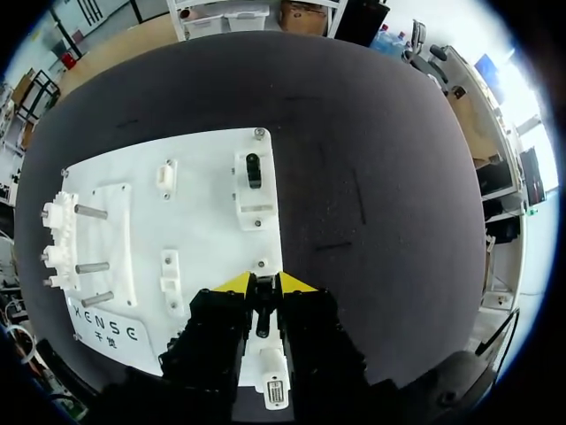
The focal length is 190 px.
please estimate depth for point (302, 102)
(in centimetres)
18.2 cm
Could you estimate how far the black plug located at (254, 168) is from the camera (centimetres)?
10.7 cm
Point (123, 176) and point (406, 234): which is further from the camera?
Point (406, 234)
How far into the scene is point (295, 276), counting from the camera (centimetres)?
15.1 cm
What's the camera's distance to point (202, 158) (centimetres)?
15.4 cm
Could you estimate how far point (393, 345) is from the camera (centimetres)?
14.4 cm
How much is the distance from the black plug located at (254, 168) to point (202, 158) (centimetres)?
7.3 cm
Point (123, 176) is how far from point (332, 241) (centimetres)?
21.5 cm
